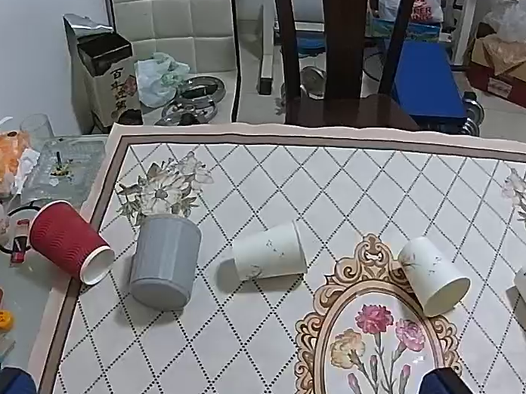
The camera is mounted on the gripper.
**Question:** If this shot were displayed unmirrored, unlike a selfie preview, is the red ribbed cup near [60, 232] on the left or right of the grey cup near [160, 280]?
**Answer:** left

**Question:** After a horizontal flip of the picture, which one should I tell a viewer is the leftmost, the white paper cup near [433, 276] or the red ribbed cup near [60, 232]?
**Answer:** the white paper cup

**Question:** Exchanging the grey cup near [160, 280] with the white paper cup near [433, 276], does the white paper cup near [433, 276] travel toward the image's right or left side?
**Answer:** left

